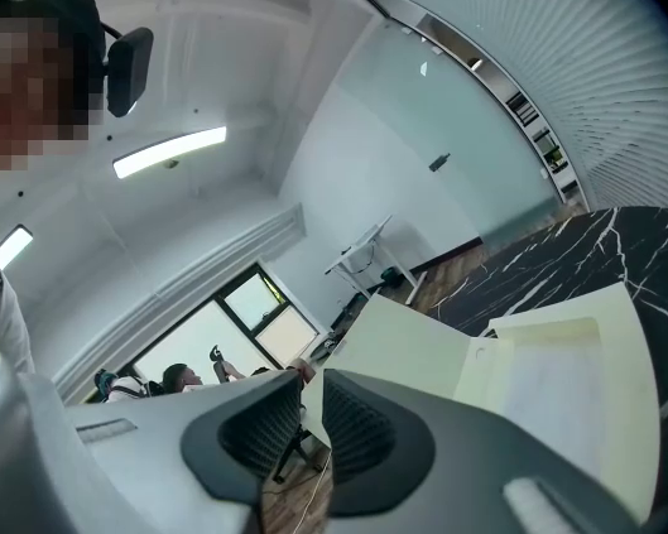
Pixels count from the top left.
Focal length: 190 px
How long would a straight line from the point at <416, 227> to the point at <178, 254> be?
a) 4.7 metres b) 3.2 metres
b
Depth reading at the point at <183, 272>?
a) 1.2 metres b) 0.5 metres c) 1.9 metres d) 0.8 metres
c
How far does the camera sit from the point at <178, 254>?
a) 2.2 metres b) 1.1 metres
a
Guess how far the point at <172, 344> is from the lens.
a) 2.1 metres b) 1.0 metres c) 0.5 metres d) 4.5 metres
a
